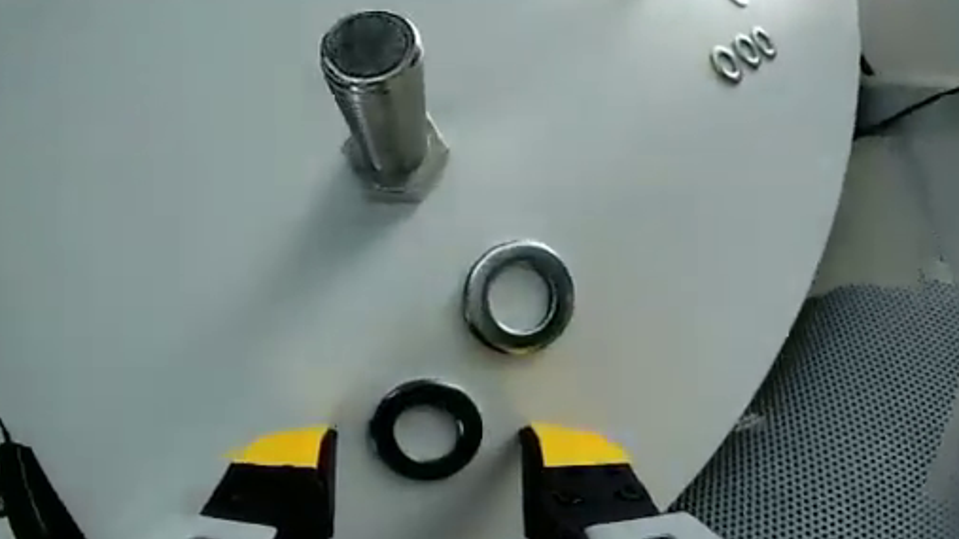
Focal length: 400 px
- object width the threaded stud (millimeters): 18
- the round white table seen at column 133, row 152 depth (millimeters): 134
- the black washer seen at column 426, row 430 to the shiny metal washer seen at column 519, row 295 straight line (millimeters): 54
